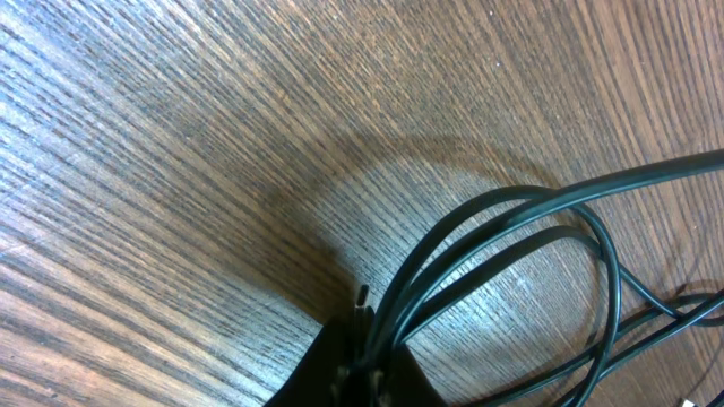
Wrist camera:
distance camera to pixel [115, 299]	8.0 cm
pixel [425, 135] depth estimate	8.9 cm
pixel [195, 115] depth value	7.2 cm
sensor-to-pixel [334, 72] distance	7.7 cm
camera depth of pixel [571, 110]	10.0 cm
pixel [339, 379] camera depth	7.0 cm
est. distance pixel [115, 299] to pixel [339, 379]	5.2 cm
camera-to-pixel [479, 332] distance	12.0 cm
